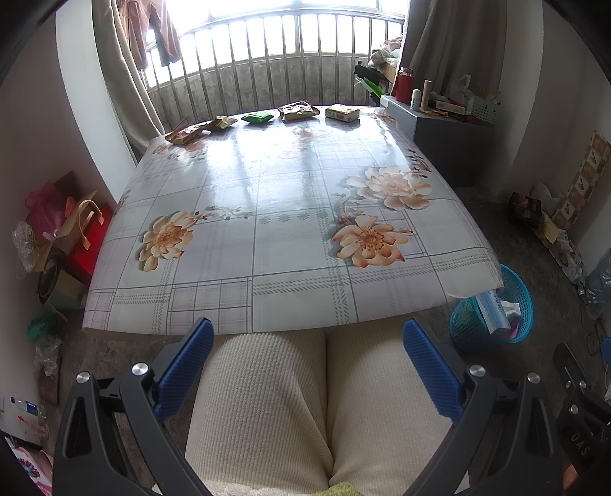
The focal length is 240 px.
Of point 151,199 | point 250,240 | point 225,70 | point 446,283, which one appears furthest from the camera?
point 225,70

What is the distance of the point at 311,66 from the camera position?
1.564 metres

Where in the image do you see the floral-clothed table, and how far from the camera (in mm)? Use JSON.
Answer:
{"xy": [267, 244], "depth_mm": 272}

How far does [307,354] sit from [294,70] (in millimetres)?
2218

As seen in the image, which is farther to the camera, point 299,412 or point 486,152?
point 486,152

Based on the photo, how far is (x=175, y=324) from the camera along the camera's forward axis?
0.698ft

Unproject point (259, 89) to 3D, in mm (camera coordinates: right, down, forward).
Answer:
(-422, -1522, 1693)

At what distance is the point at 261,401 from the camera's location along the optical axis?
0.172 m

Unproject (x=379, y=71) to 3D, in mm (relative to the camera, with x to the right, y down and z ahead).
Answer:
(520, -1326, 1222)

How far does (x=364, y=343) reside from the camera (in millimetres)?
222

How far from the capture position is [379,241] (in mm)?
266

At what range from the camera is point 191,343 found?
8.4 cm

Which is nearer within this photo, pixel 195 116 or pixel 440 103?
pixel 440 103

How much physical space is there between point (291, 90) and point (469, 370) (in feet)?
7.556

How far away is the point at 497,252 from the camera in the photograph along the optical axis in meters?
0.800

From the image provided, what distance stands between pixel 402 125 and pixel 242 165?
0.857 m

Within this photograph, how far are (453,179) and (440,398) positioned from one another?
1.308m

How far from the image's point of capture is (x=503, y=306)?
0.468 metres
